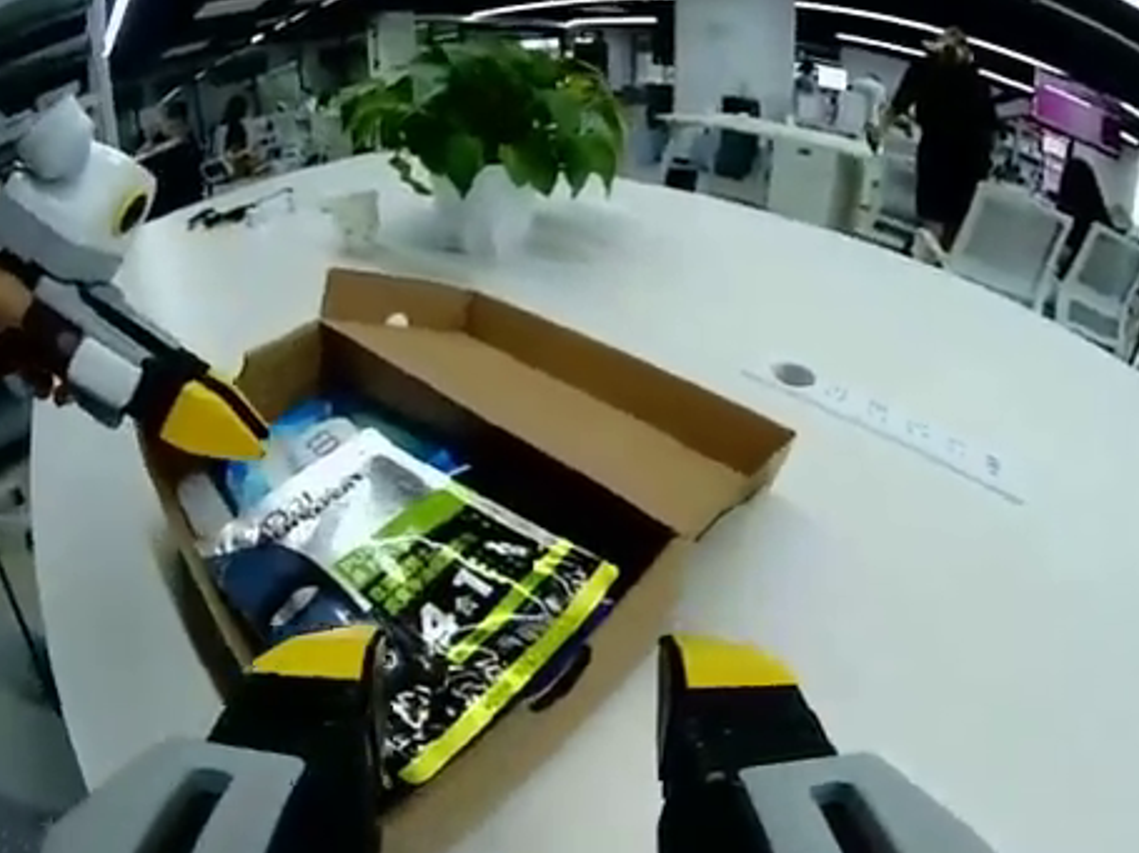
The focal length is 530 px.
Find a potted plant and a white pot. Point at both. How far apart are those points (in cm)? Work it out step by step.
Potted plant: pixel (506, 121), depth ~ 57.4 cm
White pot: pixel (484, 221), depth ~ 68.2 cm
Offset across the image ~ 10.0 cm
Depth offset = 68.2 - 57.4 = 10.8 cm
Distance = sqrt(offset across the image**2 + depth offset**2) = sqrt(10.0**2 + 10.8**2) = 14.7 cm
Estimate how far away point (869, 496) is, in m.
0.310
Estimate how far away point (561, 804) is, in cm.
17.4
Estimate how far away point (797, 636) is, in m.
0.231
